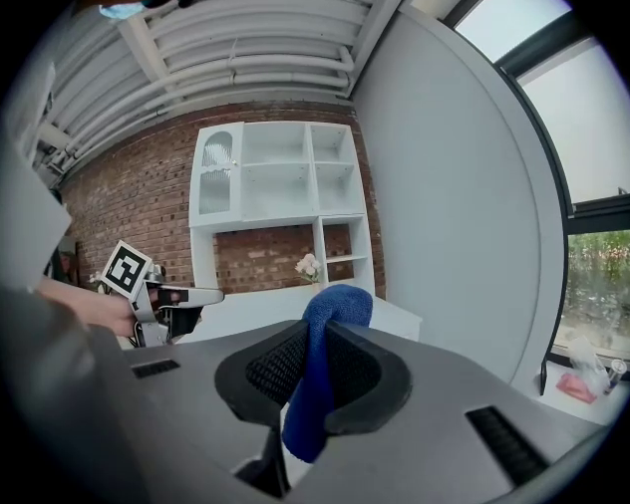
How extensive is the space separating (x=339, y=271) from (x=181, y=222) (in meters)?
1.300

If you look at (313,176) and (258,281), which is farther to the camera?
(258,281)

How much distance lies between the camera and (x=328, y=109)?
116.2 centimetres

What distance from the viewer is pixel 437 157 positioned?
22.98 inches

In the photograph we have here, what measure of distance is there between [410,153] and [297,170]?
723 mm

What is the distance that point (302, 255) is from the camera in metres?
1.108

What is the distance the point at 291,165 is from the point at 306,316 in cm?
90.7

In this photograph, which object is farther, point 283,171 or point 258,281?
point 258,281

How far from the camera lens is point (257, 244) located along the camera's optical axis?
1.048 meters

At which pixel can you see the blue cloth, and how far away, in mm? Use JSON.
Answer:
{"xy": [338, 305], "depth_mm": 107}

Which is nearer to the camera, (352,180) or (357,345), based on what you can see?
(357,345)

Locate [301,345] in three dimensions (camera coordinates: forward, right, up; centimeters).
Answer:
(9.4, -0.9, -6.4)

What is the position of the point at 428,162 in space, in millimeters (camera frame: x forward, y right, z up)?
(649, 629, 495)

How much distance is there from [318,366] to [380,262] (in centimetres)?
126.8

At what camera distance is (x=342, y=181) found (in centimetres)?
105.7

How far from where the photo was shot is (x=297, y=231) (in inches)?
43.37

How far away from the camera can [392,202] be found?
1.033 metres

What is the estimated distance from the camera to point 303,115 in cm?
111.6
